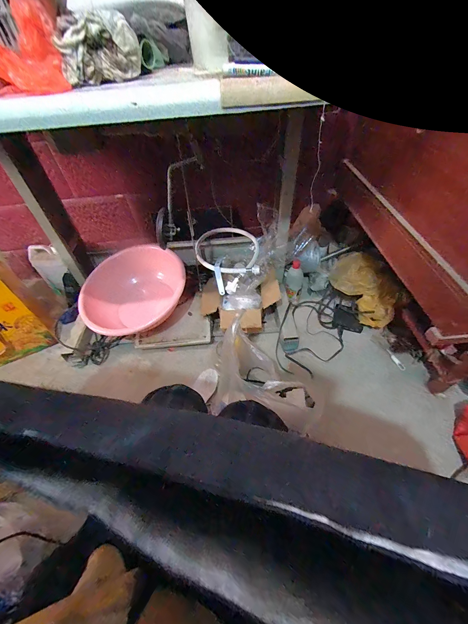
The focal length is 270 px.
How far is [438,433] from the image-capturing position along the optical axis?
2.588 ft

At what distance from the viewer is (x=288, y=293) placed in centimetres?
104.6

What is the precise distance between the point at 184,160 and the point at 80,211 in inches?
20.29

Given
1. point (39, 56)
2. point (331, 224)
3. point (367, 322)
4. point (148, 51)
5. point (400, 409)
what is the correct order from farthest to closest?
point (331, 224), point (367, 322), point (400, 409), point (148, 51), point (39, 56)

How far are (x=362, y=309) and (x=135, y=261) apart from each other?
86.5 centimetres

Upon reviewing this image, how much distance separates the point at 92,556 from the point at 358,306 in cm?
96.8

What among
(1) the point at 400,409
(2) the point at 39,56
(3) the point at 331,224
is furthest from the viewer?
(3) the point at 331,224

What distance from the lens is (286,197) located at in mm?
838

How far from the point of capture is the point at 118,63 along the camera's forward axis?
436mm

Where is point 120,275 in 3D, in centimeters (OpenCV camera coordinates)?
(-43.1, -13.9, 100.3)

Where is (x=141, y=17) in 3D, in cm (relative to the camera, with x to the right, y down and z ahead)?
(-17.9, -57.1, 51.7)

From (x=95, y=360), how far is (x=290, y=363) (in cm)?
71.2

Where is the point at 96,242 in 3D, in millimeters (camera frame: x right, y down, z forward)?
(-585, -293, 1126)

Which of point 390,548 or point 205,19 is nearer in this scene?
point 390,548

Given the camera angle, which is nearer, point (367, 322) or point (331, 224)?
point (367, 322)

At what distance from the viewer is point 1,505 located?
2.201 feet

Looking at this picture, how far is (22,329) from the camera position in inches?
38.23

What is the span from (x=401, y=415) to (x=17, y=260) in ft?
5.865

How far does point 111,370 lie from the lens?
97.3 cm

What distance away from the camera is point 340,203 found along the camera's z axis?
107.9 cm

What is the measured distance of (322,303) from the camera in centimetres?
108.2

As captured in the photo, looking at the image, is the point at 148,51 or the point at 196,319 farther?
the point at 196,319

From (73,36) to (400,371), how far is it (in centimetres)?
112.7
